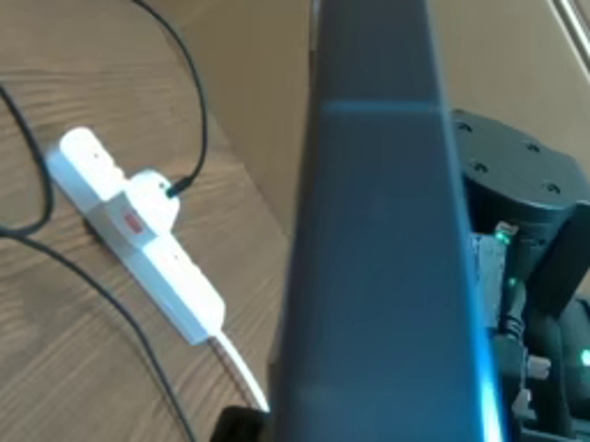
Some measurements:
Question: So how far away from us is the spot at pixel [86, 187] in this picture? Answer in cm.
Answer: 60.4

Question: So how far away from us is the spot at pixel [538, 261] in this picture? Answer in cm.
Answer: 25.6

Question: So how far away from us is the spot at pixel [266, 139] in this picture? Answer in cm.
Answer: 99.8

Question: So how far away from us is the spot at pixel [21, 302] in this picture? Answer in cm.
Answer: 49.9

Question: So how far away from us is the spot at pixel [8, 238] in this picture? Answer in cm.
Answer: 52.1

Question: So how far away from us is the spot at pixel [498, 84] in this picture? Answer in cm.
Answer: 91.0

